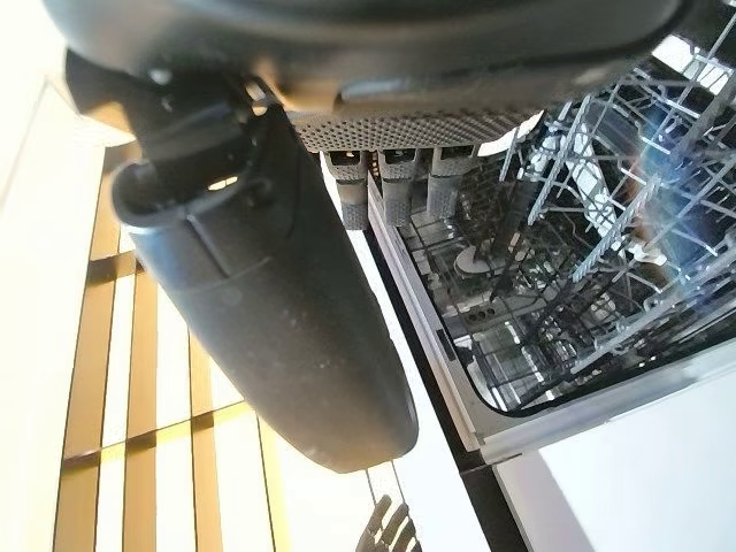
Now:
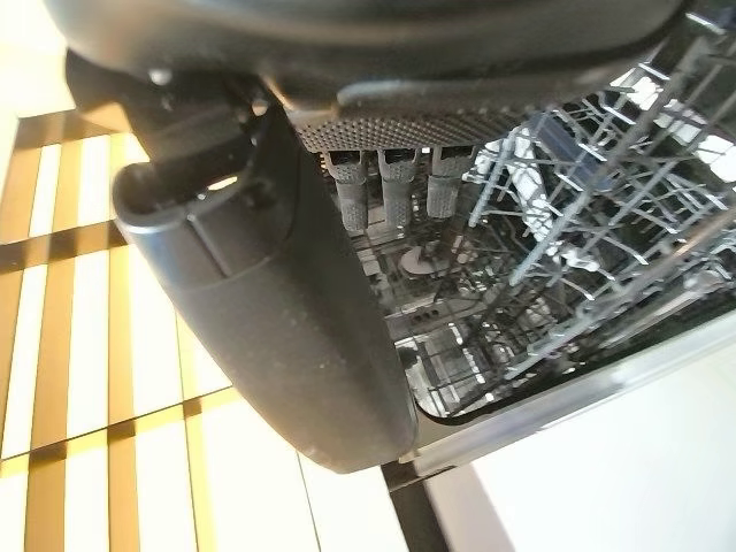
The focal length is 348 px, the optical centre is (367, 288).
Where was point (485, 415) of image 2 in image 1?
[550, 408]
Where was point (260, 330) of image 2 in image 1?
on the gripper
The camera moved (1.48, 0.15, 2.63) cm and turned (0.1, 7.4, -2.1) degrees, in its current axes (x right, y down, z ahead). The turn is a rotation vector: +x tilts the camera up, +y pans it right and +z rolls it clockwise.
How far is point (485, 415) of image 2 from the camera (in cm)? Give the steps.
Same point in image 1: (550, 408)
Lens distortion: small
Without the rotation = (550, 408) rotated by (-0.1, -7.4, 2.1) degrees = (492, 407)
Disparity in y = 407 - 415 = -8 px, too small to triangulate
Estimated depth ≈ 30.2 cm
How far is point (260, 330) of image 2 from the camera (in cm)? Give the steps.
Same point in image 1: it moves with the camera, so can't triangulate
Estimated depth ≈ 5.8 cm
